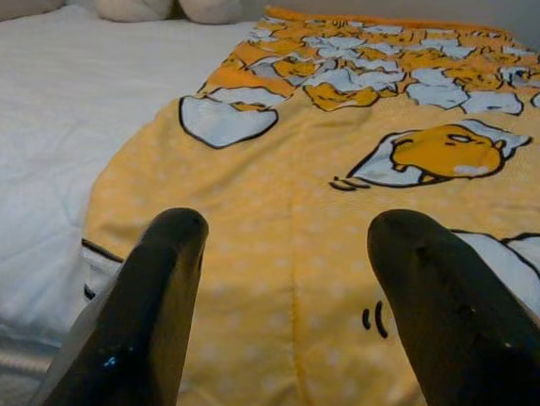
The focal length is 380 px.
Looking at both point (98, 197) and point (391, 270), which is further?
point (98, 197)

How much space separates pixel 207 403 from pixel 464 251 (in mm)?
246

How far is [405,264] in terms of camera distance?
0.09m

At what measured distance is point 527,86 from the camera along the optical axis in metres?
0.70

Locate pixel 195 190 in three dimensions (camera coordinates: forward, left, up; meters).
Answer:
(0.361, 0.072, 0.012)

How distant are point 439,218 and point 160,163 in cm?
27.3

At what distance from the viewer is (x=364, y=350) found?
10.53 inches

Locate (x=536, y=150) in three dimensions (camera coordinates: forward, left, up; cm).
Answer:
(46.7, -32.2, 6.4)

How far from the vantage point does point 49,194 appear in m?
0.38

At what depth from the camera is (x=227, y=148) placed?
1.403 feet

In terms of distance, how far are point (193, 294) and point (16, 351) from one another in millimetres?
331

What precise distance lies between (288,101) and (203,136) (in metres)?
0.17

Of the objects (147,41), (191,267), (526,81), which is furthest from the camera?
(147,41)

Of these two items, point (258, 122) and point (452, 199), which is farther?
point (258, 122)

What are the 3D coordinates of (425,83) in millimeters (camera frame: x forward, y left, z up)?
(696, -283, 218)

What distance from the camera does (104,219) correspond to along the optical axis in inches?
12.61

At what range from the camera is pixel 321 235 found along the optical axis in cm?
32.0

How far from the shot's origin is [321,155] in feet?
1.41

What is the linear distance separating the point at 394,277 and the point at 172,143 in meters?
0.36

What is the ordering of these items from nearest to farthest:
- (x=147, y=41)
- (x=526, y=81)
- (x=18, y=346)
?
1. (x=18, y=346)
2. (x=526, y=81)
3. (x=147, y=41)

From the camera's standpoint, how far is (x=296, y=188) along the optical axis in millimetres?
373

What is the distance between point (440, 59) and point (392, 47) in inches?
5.09
